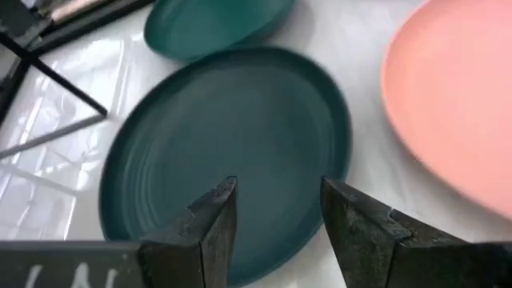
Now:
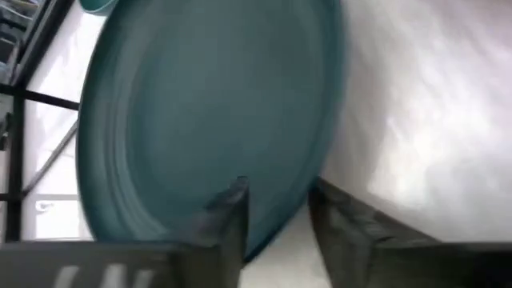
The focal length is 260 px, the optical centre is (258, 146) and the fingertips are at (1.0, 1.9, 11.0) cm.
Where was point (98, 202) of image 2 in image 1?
[116, 209]
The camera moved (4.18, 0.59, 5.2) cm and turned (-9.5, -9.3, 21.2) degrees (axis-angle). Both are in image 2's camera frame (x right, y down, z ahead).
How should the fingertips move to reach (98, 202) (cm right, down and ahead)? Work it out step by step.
In image 1: (116, 209)
Lens distortion: small
Without the rotation = (116, 209) rotated by (9.5, 9.3, -21.2) degrees = (191, 198)
Disparity in x = 191 − 98 = 93 px
Pixels from centre = 191 − 258 = -67 px
Depth = (focal length × move right − pixels from centre × move ahead) ÷ disparity = (260 × 4.18 − (-67) × 5.2) ÷ 93 = (1086.8 − (-348.4)) ÷ 93 = 1435.2 ÷ 93 = 15.4 cm
Right of the camera = (x − centre x) × depth ÷ focal length = (98 − 258) × 15.4 ÷ 260 = -9.5 cm
Down from the camera = (y − centre y) × depth ÷ focal length = (202 − 146) × 15.4 ÷ 260 = 3.3 cm
Offset = (right, down, depth) − fingertips = (-9.5, 3.3, 15.4) − (1.0, 1.9, 11.0) = (-10.5, 1.4, 4.4) cm
Would the fingertips close on that exact spot? no
